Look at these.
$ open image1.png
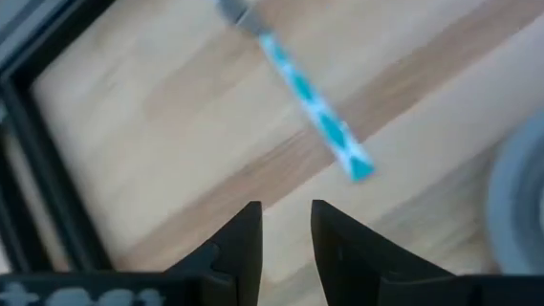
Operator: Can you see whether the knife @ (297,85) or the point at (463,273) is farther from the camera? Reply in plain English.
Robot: I think the knife @ (297,85).
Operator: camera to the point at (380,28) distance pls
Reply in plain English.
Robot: Maybe 20.5 cm.
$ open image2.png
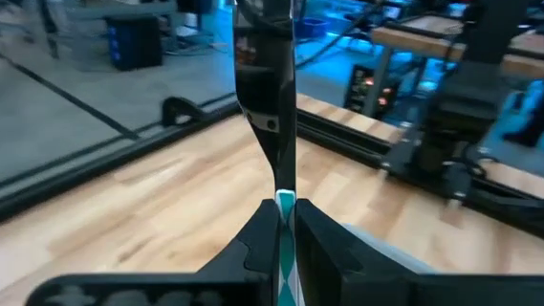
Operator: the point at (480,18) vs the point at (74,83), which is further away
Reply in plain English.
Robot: The point at (74,83) is more distant.
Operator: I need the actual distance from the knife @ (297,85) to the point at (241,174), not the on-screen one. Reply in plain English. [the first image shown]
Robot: About 7.3 cm, straight-line.
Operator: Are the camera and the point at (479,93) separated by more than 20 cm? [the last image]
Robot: yes
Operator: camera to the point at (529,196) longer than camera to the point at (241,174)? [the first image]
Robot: no
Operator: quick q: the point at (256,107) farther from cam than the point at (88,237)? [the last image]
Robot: no
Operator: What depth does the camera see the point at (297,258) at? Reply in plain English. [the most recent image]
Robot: Close to 9.2 cm.
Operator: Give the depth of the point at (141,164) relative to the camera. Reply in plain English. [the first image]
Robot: 24.3 cm from the camera.
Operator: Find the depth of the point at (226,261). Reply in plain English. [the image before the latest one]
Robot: Somewhere near 6.3 cm.
